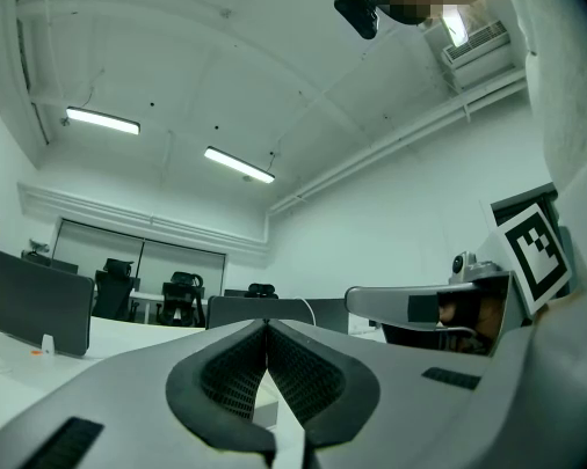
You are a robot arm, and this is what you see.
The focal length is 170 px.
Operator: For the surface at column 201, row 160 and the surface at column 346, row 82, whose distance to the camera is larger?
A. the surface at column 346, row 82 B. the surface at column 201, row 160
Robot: B
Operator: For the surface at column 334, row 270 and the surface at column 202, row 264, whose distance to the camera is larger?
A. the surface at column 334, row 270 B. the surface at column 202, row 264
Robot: B
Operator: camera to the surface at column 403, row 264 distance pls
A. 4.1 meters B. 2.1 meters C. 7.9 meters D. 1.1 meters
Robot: B
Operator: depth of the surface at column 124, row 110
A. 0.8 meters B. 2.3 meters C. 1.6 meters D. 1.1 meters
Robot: C
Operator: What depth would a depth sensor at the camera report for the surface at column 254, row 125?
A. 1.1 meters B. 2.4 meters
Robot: B
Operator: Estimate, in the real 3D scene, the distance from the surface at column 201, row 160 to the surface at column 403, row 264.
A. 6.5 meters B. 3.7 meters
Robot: B
